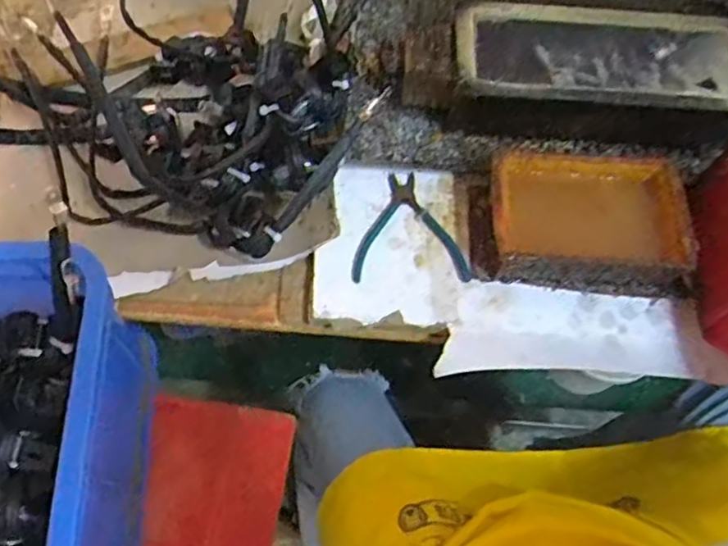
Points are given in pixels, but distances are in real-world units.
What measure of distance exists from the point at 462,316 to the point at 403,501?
7.97 inches

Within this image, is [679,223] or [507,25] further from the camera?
[507,25]

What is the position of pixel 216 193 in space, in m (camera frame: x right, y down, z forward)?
(-0.162, -0.087, 0.664)

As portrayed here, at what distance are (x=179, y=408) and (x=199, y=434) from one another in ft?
0.12

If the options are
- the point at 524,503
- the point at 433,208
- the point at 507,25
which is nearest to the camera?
the point at 524,503

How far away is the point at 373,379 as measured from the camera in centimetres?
80.3

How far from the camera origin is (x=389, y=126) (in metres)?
0.76

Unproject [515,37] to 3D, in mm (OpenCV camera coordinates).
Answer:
(193, -302, 784)

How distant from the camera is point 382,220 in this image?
698 millimetres

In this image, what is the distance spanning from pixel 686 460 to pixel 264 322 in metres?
0.48

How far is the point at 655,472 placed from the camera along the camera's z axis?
67.1 centimetres

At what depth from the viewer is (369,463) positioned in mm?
655

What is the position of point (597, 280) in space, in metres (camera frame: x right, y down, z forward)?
(0.262, 0.009, 0.690)

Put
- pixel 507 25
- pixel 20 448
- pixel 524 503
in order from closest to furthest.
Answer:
pixel 20 448 < pixel 524 503 < pixel 507 25

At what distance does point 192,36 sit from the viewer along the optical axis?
30.24 inches

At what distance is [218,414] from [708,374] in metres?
0.52

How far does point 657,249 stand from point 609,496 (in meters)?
0.28

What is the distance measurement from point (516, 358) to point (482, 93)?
0.979 feet

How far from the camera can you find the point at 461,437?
58.68 inches

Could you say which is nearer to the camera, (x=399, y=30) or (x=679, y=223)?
(x=679, y=223)

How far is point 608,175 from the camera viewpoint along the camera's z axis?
71.3 cm

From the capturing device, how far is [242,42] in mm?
741

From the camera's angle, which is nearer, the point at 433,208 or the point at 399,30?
the point at 433,208
